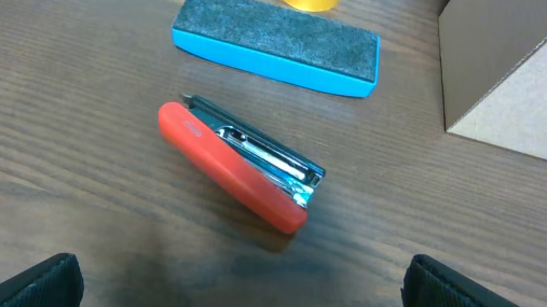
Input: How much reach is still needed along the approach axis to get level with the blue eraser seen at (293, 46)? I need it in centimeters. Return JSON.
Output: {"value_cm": 17.5}
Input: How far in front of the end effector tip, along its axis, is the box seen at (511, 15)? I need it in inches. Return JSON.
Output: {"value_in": 5.9}
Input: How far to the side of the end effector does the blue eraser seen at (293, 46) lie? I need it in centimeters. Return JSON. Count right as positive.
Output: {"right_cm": 3.7}
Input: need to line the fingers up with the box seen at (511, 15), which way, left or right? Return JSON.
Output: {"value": "right"}
